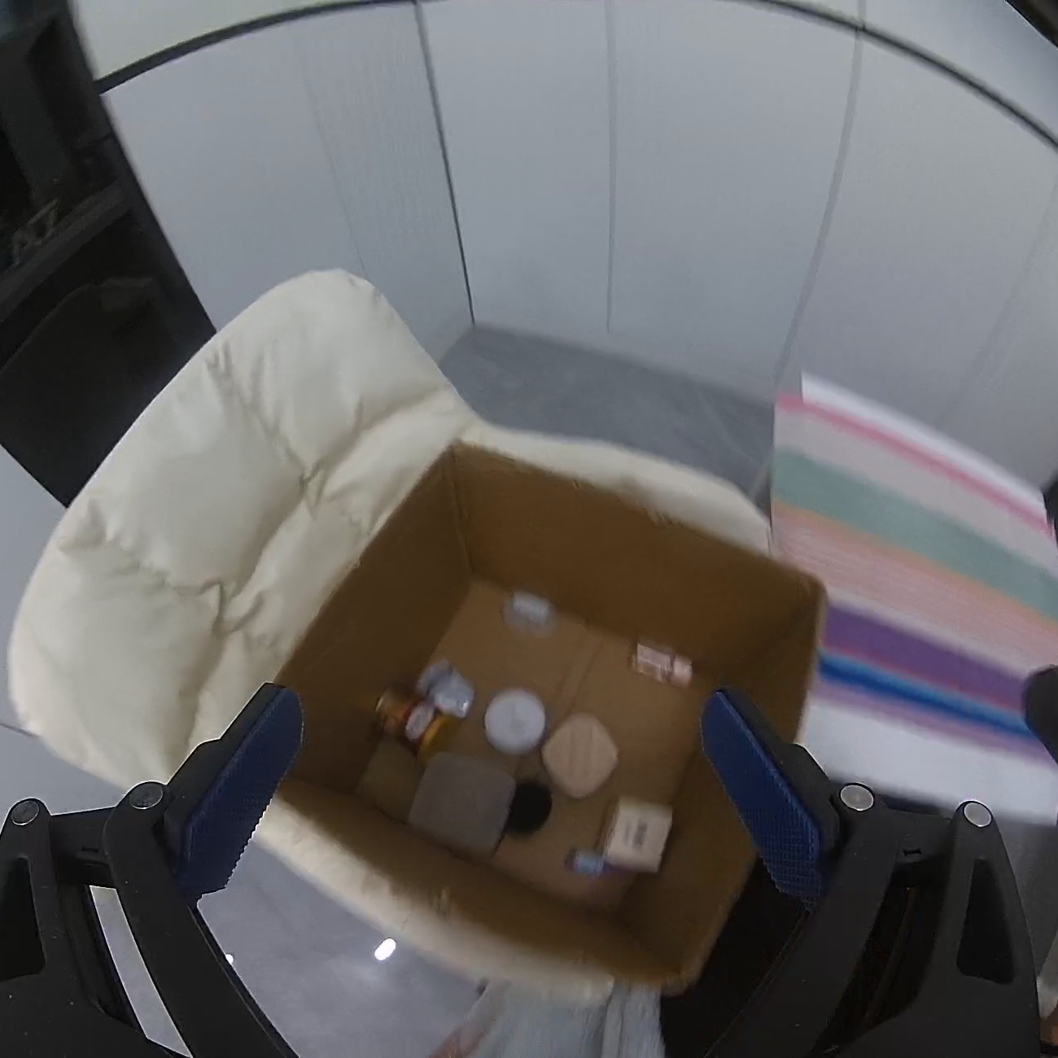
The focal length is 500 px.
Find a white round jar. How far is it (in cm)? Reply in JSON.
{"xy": [516, 721], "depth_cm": 44.8}
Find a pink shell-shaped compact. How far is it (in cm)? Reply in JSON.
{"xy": [581, 758], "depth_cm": 42.6}
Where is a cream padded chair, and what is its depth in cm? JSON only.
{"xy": [194, 505], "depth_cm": 35.5}
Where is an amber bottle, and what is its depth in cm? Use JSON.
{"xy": [410, 717], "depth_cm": 41.8}
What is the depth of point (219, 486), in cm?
37.2
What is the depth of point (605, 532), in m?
0.37
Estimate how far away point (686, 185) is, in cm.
79.2
